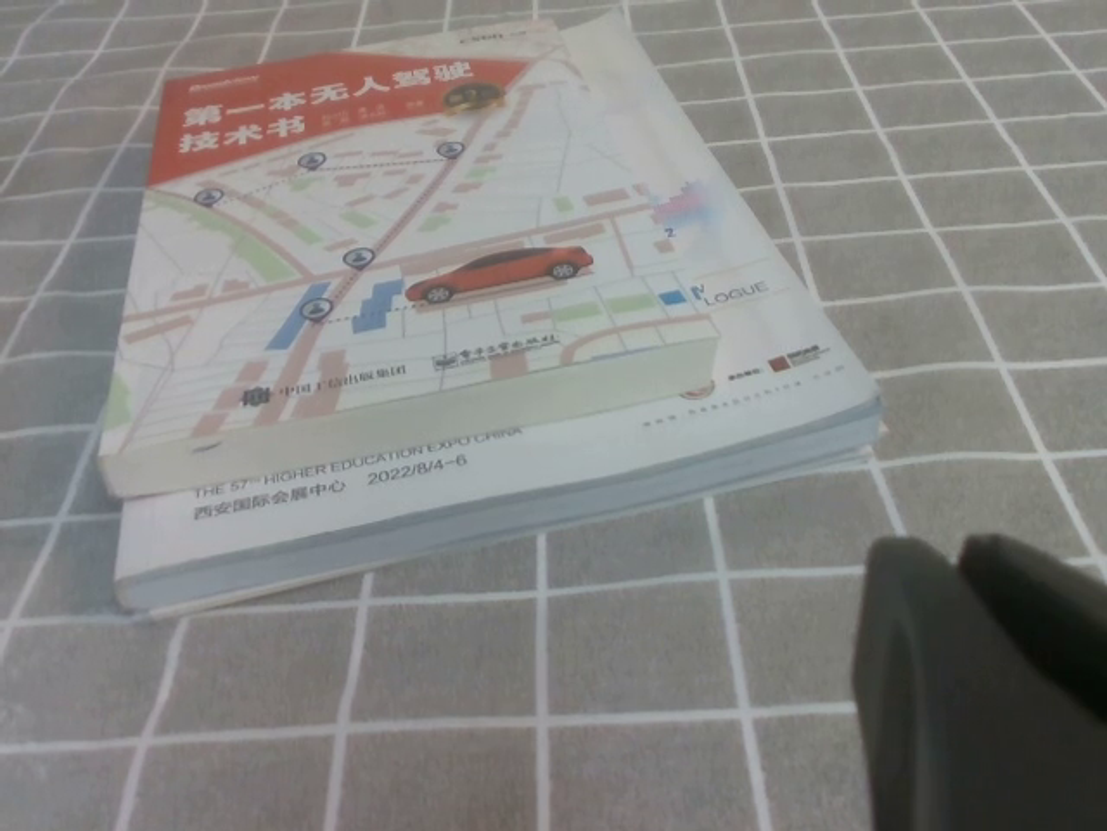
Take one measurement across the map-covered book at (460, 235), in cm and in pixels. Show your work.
True span ≈ 19.7 cm
Edge pixels: (126, 292), (698, 196)
Span in pixels = √((698 − 126)² + (292 − 196)²) = 580 px
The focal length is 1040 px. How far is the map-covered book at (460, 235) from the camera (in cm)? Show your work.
Depth = focal length × true span / span in pixels = 1040 × 19.7 / 580 = 35.3 cm
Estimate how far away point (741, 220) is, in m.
0.363
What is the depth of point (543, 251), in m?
0.334
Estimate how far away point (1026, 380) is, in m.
0.323
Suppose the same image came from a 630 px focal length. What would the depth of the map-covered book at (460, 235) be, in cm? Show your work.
Depth = focal length × true span / span in pixels = 630 × 19.7 / 580 = 21.4 cm
